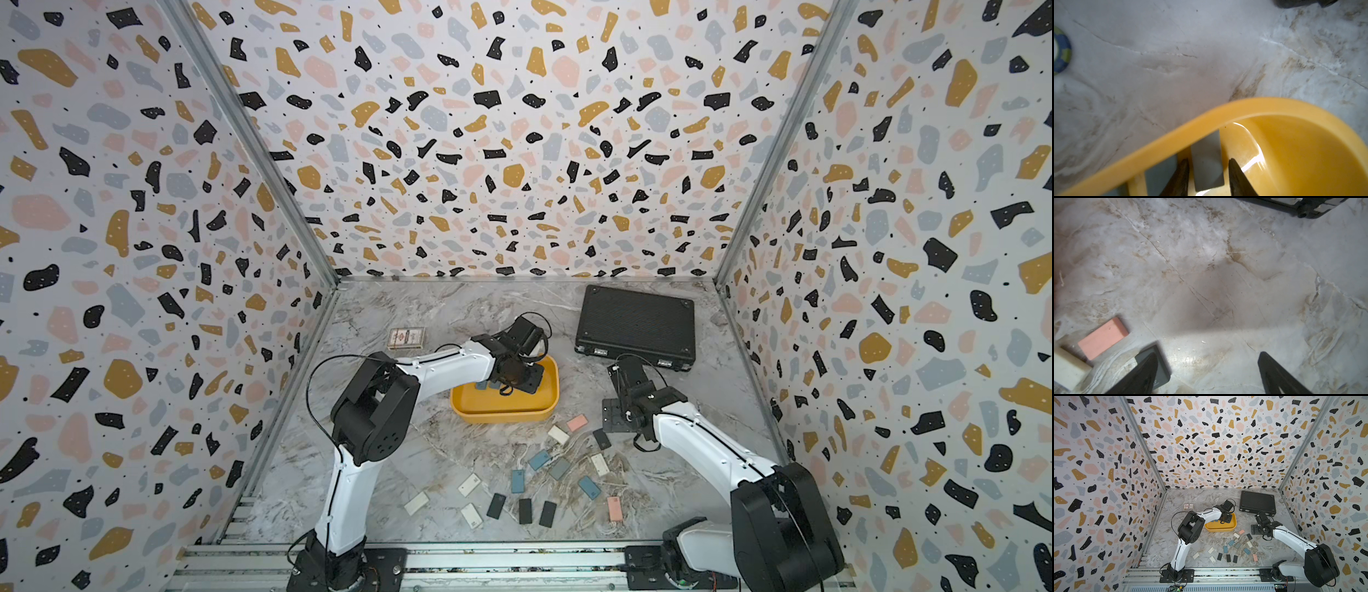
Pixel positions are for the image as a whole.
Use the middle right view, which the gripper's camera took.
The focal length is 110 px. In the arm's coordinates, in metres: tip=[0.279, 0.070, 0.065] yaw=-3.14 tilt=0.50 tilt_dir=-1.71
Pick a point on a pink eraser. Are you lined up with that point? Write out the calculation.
Pink eraser: pixel (1103, 338)
Spot straight below the gripper: (1206, 337)
Gap right in the picture ≈ -0.120 m
Gap up in the picture ≈ 0.005 m
Picture right, in the arm's axes = (cos(yaw), sin(yaw)) = (cos(-3.14), sin(-3.14)) = (-1.000, -0.002)
Picture up, in the arm's axes = (-sin(yaw), cos(yaw)) = (0.002, -1.000)
Move = gap right × picture right + gap up × picture up = -0.120 × (-1.000, -0.002) + 0.005 × (0.002, -1.000) = (0.120, -0.005) m
Goal = tip + move = (0.279, 0.070) + (0.120, -0.005) = (0.399, 0.065) m
Length of the move = √(0.120² + (-0.005)²) = 0.120 m
Lined up (within 0.02 m)? 0.120 ≥ 0.02, so no
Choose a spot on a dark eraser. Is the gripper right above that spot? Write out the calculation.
Dark eraser: pixel (1162, 367)
Spot straight below the gripper: (1206, 337)
Gap right in the picture ≈ -0.053 m
Gap up in the picture ≈ -0.030 m
Picture right, in the arm's axes = (cos(yaw), sin(yaw)) = (cos(-3.14), sin(-3.14)) = (-1.000, -0.002)
Picture up, in the arm's axes = (-sin(yaw), cos(yaw)) = (0.002, -1.000)
Move = gap right × picture right + gap up × picture up = -0.053 × (-1.000, -0.002) + (-0.030) × (0.002, -1.000) = (0.053, 0.030) m
Goal = tip + move = (0.279, 0.070) + (0.053, 0.030) = (0.332, 0.100) m
Length of the move = √(0.053² + 0.030²) = 0.061 m
Lined up (within 0.02 m)? 0.061 ≥ 0.02, so no
